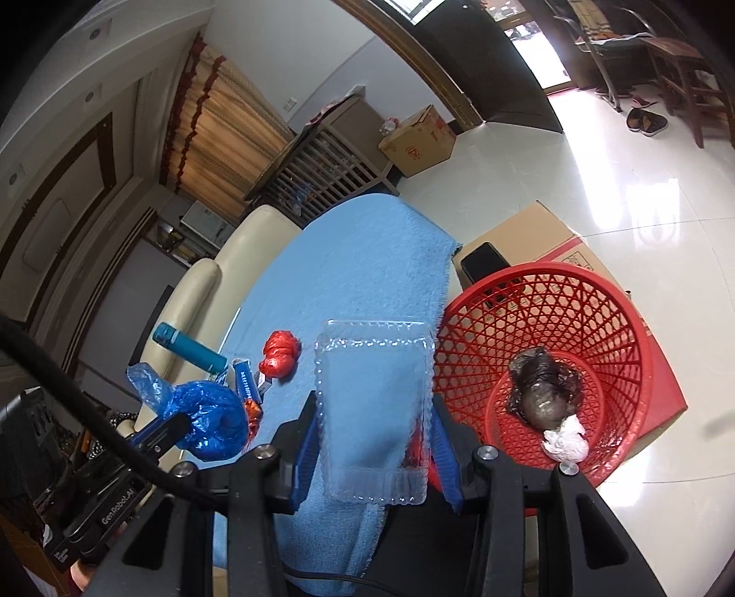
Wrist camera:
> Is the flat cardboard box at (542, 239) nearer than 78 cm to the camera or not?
Yes.
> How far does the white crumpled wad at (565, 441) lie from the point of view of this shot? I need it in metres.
0.216
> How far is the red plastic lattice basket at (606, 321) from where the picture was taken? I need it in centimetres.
20.3
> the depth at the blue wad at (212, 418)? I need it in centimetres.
18.0
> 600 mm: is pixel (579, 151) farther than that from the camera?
Yes.
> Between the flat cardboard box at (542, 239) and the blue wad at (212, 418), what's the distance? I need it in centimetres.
52.4
